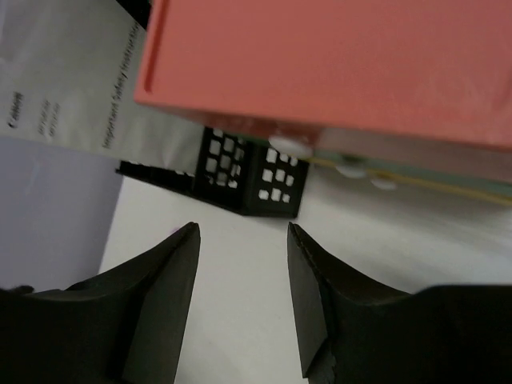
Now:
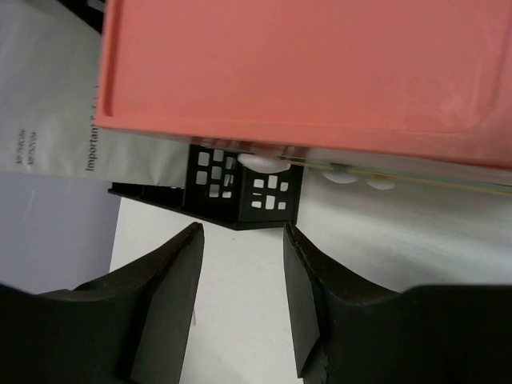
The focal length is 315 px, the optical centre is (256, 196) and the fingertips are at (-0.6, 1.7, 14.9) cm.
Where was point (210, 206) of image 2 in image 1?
[218, 192]
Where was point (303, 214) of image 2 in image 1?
[306, 209]
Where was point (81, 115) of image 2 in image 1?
[103, 94]
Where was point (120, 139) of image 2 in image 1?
[137, 120]
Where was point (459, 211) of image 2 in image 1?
[454, 215]
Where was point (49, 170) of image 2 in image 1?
[68, 142]
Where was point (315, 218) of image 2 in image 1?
[317, 214]
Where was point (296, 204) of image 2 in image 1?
[299, 199]
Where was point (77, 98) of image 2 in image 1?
[101, 77]
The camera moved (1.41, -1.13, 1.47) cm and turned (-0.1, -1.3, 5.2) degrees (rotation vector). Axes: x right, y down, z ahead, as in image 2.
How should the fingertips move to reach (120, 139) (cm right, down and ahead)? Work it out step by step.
In image 1: (137, 120)
Lens distortion: small
Without the rotation = (137, 120) rotated by (0.1, 1.3, -5.2) degrees = (139, 131)
Shift in x = 139 − 120 = 19 px
Pixels from centre = 139 − 256 = -117 px
Depth = (focal length × move right − pixels from centre × move ahead) ÷ shift = (315 × 1.41 − (-117) × 1.47) ÷ 19 = (444.15 − (-171.99)) ÷ 19 = 616.14 ÷ 19 = 32.4 cm
Right of the camera = (x − centre x) × depth ÷ focal length = (120 − 256) × 32.4 ÷ 315 = -14.0 cm
Down from the camera = (y − centre y) × depth ÷ focal length = (139 − 196) × 32.4 ÷ 315 = -5.9 cm
Offset = (right, down, depth) − fingertips = (-14.0, -5.9, 32.4) − (-0.6, 1.7, 14.9) = (-13.4, -7.6, 17.5) cm
Would closing now pinch that exact spot? no
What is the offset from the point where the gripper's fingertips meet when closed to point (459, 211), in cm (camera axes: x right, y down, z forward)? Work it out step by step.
In image 1: (454, 215)
Lens distortion: small
Without the rotation = (454, 215) rotated by (0.1, 1.3, -5.2) degrees = (465, 196)
Shift in y = 196 − 211 = -15 px
Pixels from centre = 196 − 196 = 0 px
Depth = (focal length × move down − pixels from centre × move ahead) ÷ shift = (315 × (-1.13) − 0 × 1.47) ÷ (-15) = (-355.95 − 0) ÷ (-15) = -355.95 ÷ (-15) = 23.7 cm
Right of the camera ≈ 15.5 cm
Down from the camera ≈ 1.1 cm
Offset = (right, down, depth) − fingertips = (15.5, 1.1, 23.7) − (-0.6, 1.7, 14.9) = (16.1, -0.6, 8.8) cm
Would closing now pinch that exact spot? no
